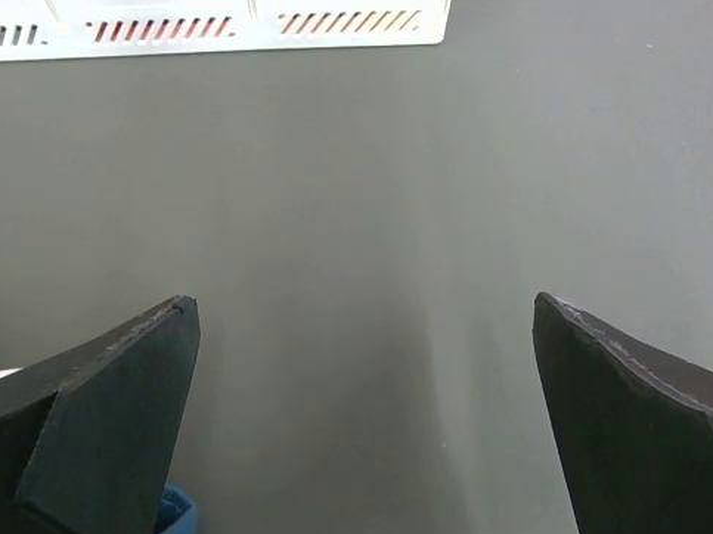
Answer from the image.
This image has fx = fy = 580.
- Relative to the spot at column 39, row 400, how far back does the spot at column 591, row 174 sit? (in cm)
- It's 14.6 cm deeper.
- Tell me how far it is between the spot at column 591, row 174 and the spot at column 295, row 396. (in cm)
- roughly 14.4 cm
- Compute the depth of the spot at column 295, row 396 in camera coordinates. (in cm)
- Close to 19.3 cm.
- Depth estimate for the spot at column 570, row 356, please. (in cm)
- I'd say 12.2 cm.
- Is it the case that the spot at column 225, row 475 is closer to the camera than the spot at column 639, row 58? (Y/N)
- Y
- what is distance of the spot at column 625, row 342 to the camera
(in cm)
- Looks like 10.8 cm.
